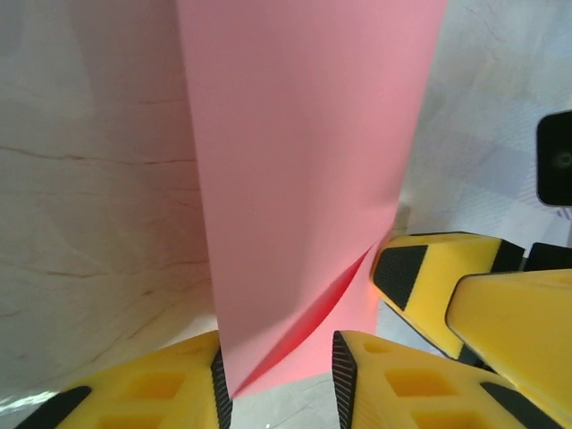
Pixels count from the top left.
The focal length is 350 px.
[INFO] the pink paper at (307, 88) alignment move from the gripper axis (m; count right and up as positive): (0.006, 0.063)
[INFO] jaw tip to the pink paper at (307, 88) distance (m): 0.067
